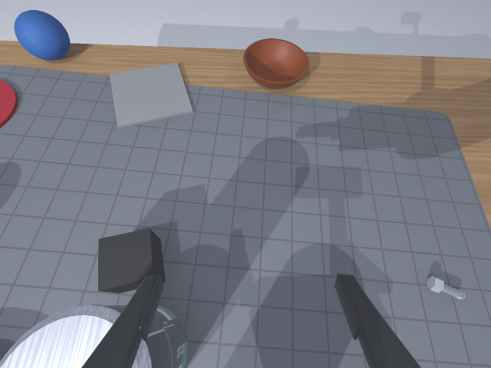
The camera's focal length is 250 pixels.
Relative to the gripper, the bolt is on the right.
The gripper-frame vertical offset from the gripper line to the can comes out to 0.007 metres down.
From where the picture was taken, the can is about 0.107 metres away.
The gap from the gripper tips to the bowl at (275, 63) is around 0.333 metres.
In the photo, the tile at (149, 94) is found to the left of the gripper.
